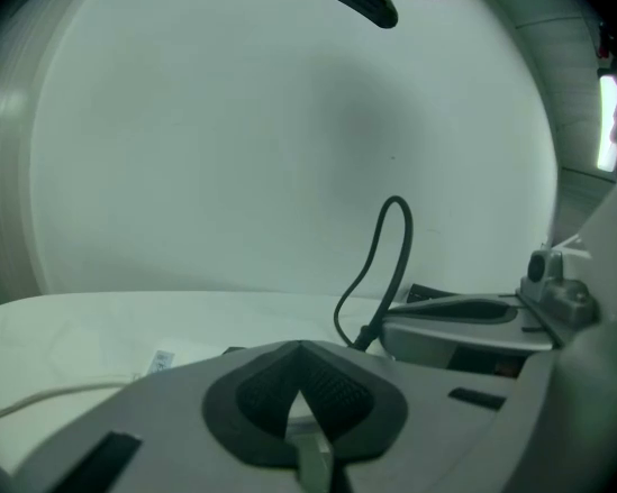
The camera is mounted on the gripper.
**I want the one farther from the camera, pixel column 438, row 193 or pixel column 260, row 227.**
Pixel column 438, row 193

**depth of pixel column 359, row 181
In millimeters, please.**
About 227 millimetres

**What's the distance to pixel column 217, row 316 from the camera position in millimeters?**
About 202 millimetres

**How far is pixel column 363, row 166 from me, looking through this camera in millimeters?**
About 221 millimetres

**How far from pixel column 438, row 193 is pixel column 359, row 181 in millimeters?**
About 170 millimetres

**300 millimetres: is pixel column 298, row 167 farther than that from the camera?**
No

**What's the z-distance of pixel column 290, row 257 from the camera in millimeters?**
About 247 millimetres

